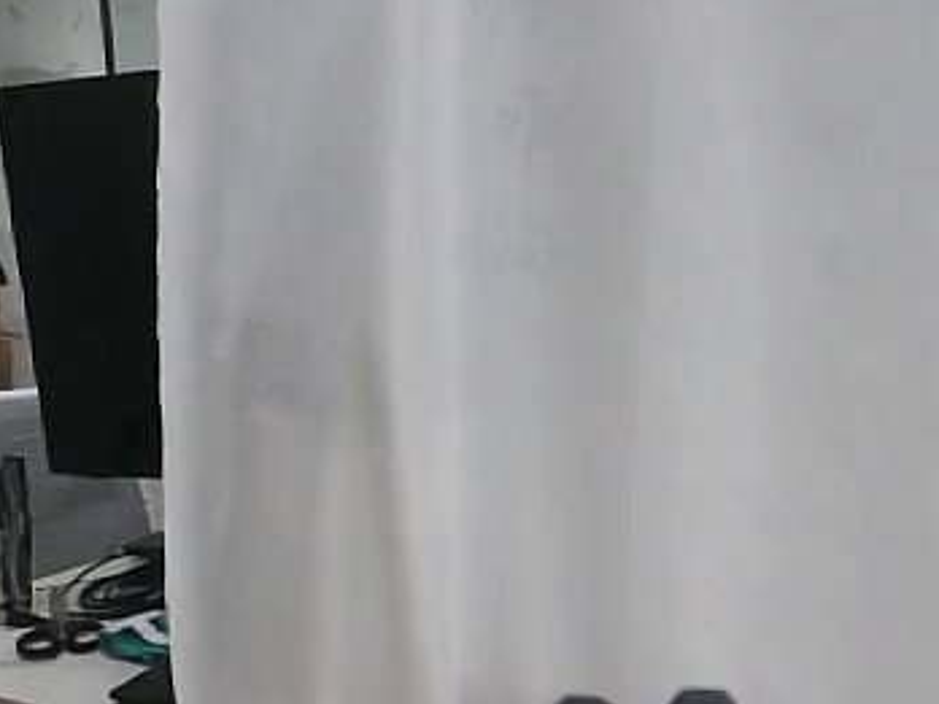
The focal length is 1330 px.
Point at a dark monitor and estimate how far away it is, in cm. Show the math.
Position in the image: (76, 136)
Edges: (76, 80), (79, 473)
Size in pixels = sqrt((79 - 76)^2 + (473 - 80)^2) = 393 px
Actual size ≈ 38.7 cm
Distance from the camera = focal length * actual size / size in pixels = 1330 * 38.7 / 393 = 131.0 cm
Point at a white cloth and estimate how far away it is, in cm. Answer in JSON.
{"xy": [886, 316], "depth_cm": 70.6}
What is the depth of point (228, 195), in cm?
89.3
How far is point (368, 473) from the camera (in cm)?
89.3
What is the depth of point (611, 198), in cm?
77.4
